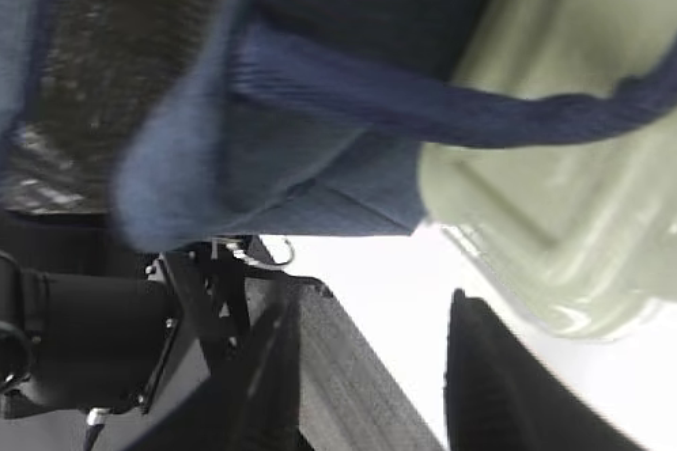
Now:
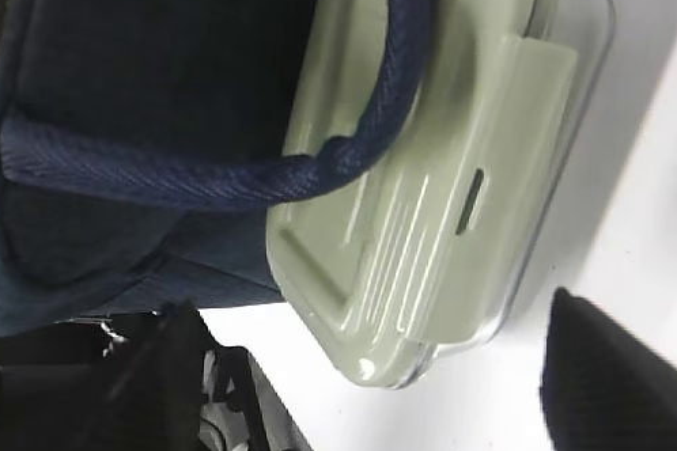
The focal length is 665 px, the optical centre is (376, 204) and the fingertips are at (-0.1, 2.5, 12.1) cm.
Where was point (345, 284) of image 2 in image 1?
[555, 228]
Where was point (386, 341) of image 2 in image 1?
[611, 293]
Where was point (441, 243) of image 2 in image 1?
out of view
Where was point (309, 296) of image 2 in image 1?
[496, 236]
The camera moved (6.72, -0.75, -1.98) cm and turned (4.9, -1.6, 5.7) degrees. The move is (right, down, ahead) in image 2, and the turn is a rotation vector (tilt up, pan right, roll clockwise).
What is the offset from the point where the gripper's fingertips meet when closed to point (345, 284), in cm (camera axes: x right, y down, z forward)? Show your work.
Match in image 1: (555, 228)
Lens distortion: small
Without the rotation = (555, 228) rotated by (-4.9, 1.6, -5.7) degrees = (581, 266)
Disparity in x = 581 − 345 = 236 px
Pixels from centre = 581 − 376 = 205 px
Depth = (focal length × move right − pixels from centre × move ahead) / disparity = (665 × 6.72 − 205 × (-1.98)) / 236 = (4468.8 − (-405.9)) / 236 = 4874.7 / 236 = 20.7 cm
Right of the camera = (x − centre x) × depth / focal length = (345 − 376) × 20.7 / 665 = -1.0 cm
Down from the camera = (y − centre y) × depth / focal length = (284 − 204) × 20.7 / 665 = 2.5 cm
Offset = (right, down, depth) − fingertips = (-1.0, 2.5, 20.7) − (-0.1, 2.5, 12.1) = (-0.9, 0.0, 8.6) cm
Between the fingers? no
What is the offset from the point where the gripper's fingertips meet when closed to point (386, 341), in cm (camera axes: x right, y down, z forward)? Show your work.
Match in image 1: (611, 293)
Lens distortion: small
Without the rotation = (611, 293) rotated by (-4.9, 1.6, -5.7) degrees = (646, 327)
Disparity in x = 646 − 386 = 260 px
Pixels from centre = 646 − 376 = 270 px
Depth = (focal length × move right − pixels from centre × move ahead) / disparity = (665 × 6.72 − 270 × (-1.98)) / 260 = (4468.8 − (-534.6)) / 260 = 5003.4 / 260 = 19.2 cm
Right of the camera = (x − centre x) × depth / focal length = (386 − 376) × 19.2 / 665 = 0.3 cm
Down from the camera = (y − centre y) × depth / focal length = (341 − 204) × 19.2 / 665 = 4.0 cm
Offset = (right, down, depth) − fingertips = (0.3, 4.0, 19.2) − (-0.1, 2.5, 12.1) = (0.4, 1.5, 7.1) cm
Between the fingers? no
